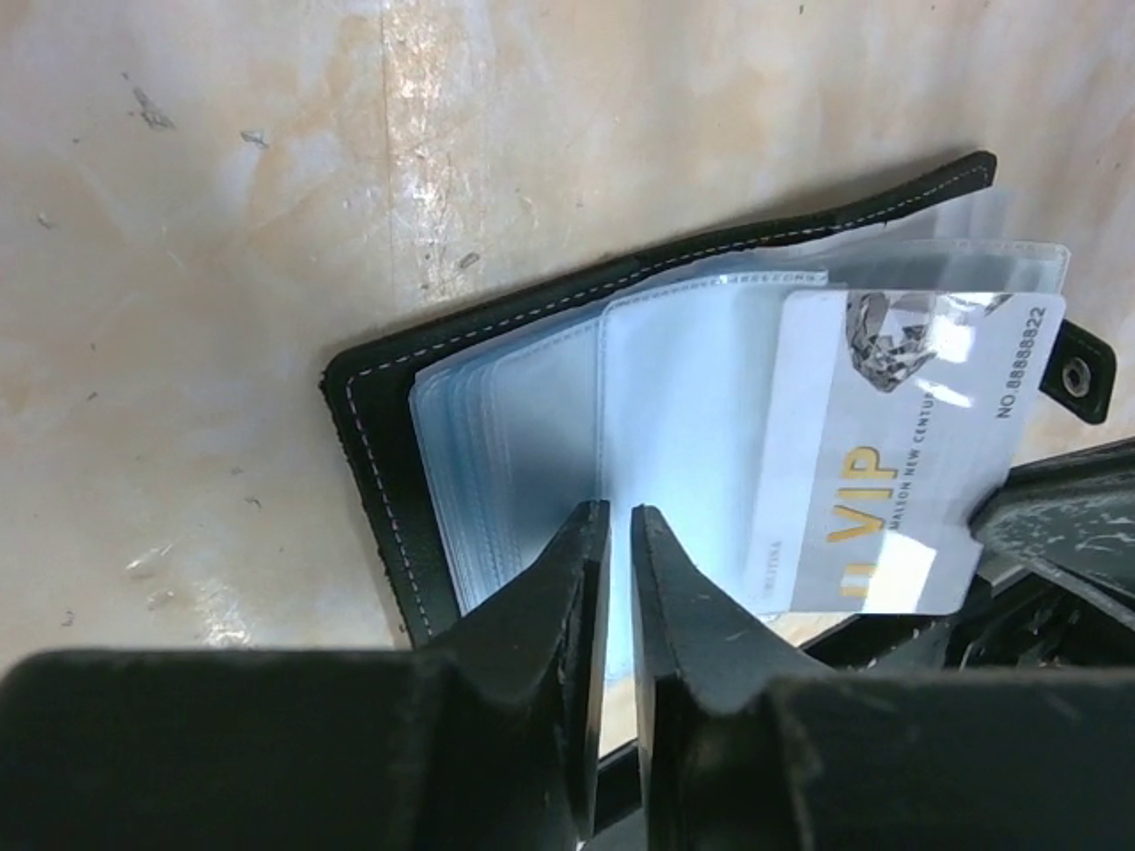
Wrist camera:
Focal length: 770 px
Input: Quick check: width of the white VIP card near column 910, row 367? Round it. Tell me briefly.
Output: Maybe 2 in.
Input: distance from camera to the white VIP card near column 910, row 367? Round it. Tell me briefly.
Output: About 6 in.
